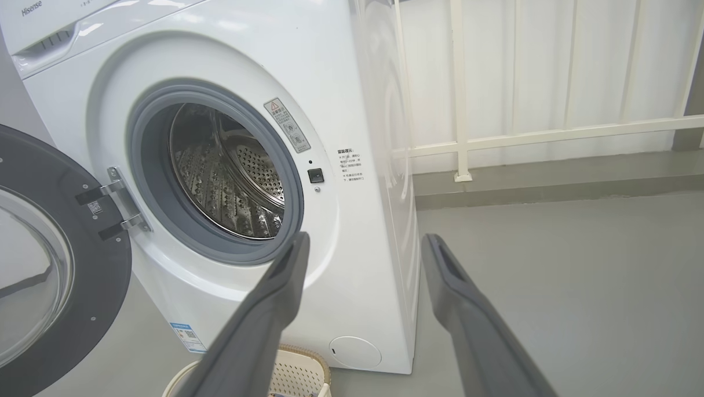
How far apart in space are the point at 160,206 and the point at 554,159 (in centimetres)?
134.9

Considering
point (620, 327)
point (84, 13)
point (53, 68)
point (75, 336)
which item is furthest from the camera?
point (620, 327)

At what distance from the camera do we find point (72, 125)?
1.543 feet

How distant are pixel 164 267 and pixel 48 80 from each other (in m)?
0.384

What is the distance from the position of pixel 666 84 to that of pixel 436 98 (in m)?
0.773

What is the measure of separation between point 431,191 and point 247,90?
893 millimetres

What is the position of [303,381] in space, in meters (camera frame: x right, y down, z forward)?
(-0.093, 0.355, 0.550)

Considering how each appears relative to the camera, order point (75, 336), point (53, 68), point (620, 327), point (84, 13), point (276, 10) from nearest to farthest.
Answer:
1. point (276, 10)
2. point (84, 13)
3. point (53, 68)
4. point (75, 336)
5. point (620, 327)

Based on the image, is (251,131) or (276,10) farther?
(251,131)

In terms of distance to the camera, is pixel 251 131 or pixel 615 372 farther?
pixel 615 372

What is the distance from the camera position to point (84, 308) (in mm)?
484

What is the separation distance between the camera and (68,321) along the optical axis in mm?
467

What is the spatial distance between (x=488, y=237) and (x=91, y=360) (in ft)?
4.133

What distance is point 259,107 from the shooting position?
398 mm

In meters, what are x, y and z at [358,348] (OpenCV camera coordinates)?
(0.014, 0.293, 0.555)

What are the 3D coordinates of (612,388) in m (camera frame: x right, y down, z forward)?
(0.463, 0.337, 0.473)

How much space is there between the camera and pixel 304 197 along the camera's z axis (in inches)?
17.63

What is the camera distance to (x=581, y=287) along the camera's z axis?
2.204ft

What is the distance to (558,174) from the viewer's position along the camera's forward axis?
3.416 ft

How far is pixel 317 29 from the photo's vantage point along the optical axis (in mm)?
319

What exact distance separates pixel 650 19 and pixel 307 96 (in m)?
1.197

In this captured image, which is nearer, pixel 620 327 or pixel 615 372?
pixel 615 372

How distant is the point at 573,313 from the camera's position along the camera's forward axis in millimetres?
616
